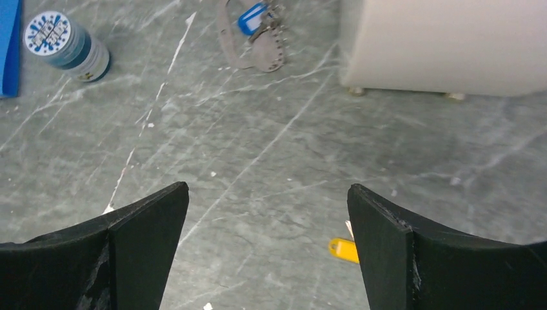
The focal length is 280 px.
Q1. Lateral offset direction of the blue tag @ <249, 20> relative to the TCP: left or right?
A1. left

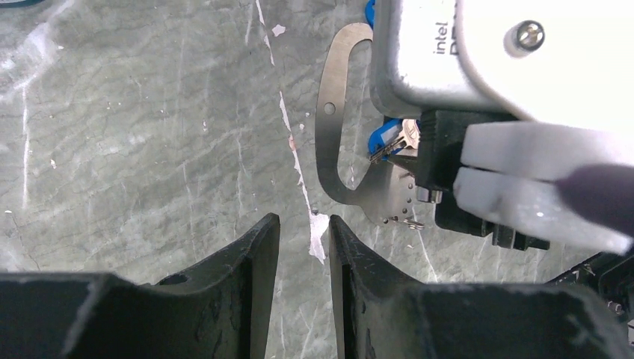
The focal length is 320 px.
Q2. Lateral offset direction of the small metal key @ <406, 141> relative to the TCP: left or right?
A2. right

